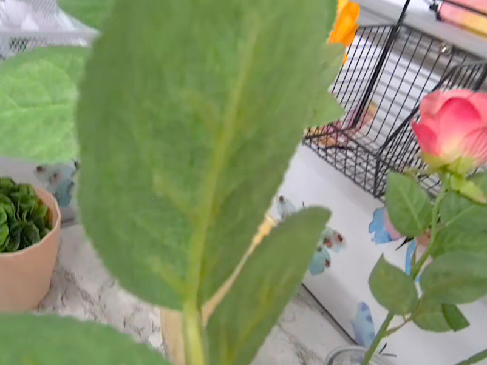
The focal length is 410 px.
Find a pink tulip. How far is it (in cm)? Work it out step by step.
Pixel: (466, 128)
Edges: (452, 90), (480, 164)
Span in pixels = sqrt((480 - 452)^2 + (164 - 90)^2) = 79 px
True span: about 5.6 cm
Distance from the camera = focal length * true span / span in pixels = 410 * 5.6 / 79 = 29.1 cm
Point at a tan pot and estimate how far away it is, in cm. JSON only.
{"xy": [4, 283], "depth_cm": 45.6}
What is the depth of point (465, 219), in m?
0.313
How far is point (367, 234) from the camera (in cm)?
59.0
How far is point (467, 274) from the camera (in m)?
0.297
